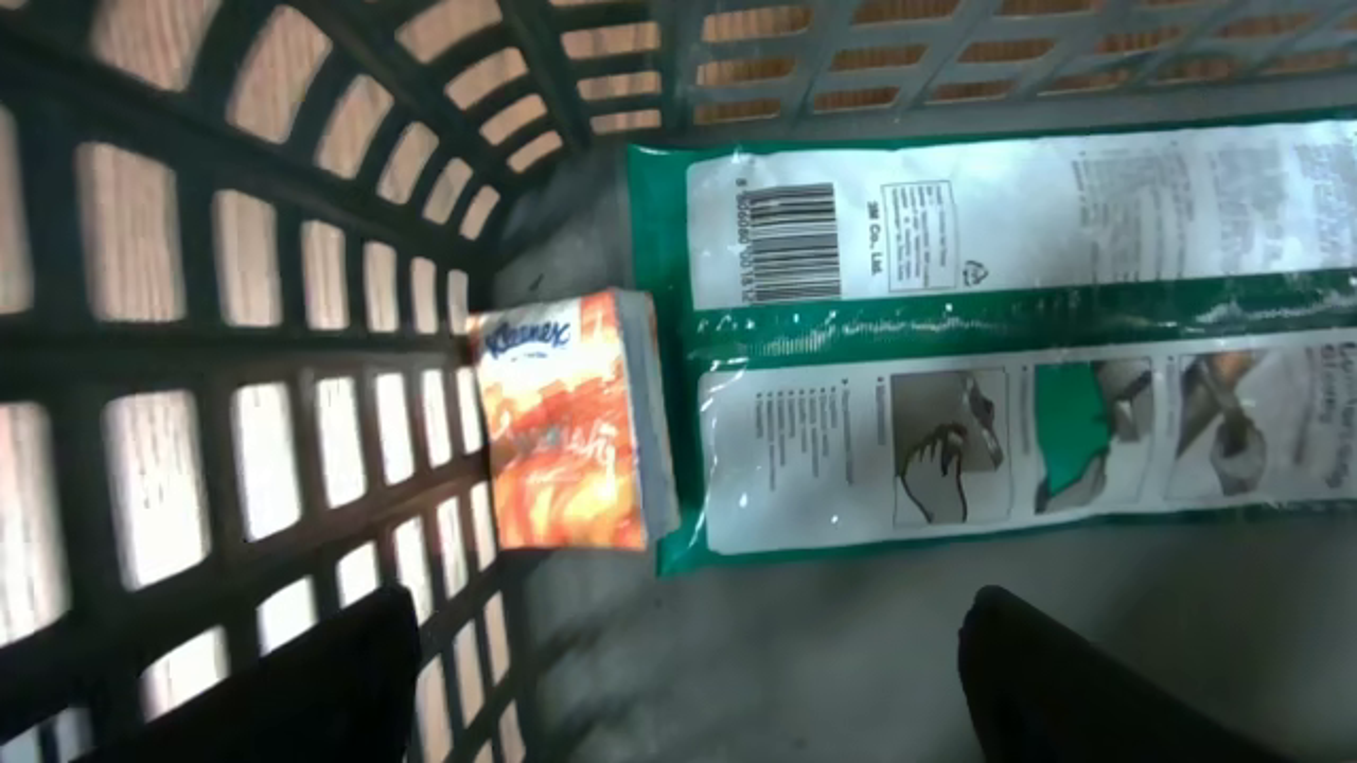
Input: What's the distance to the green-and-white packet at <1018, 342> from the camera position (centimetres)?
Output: Roughly 22.5 cm
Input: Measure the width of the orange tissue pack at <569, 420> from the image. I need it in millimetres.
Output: Roughly 52 mm
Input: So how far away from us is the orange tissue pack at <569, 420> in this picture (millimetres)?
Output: Roughly 197 mm
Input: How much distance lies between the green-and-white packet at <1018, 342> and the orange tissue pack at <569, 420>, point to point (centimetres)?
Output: Roughly 14.7 cm
